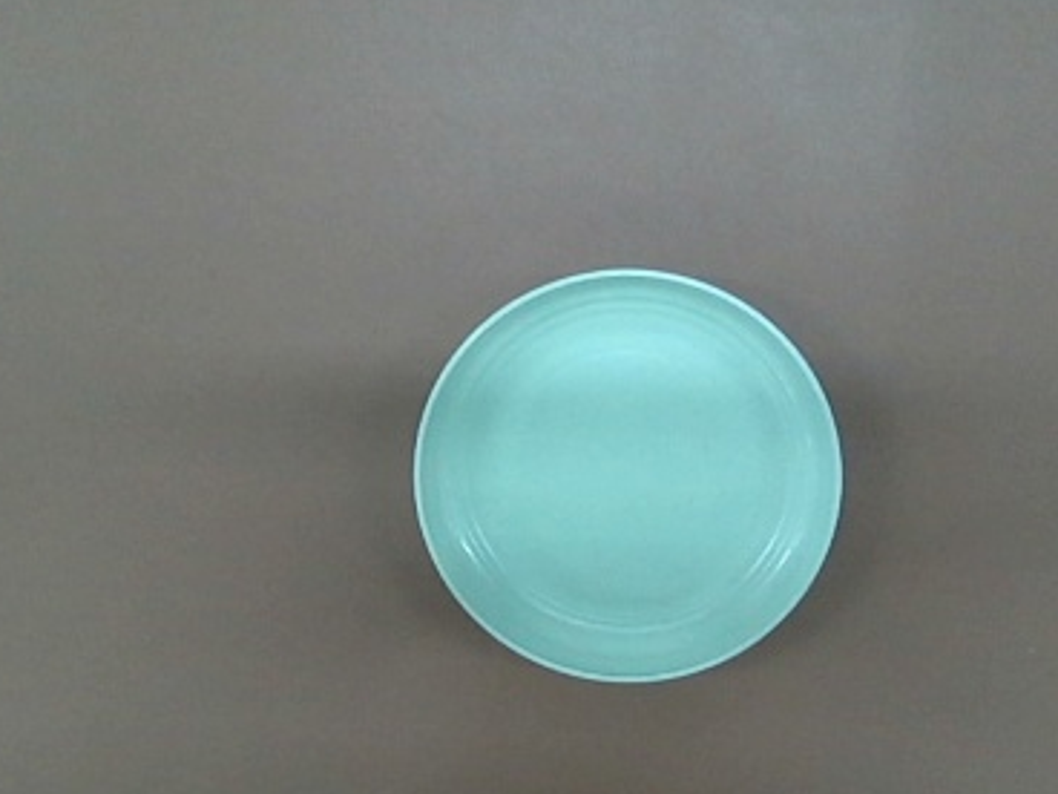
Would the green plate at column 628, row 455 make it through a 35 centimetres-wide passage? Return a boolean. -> true
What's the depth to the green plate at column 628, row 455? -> 53.5 centimetres
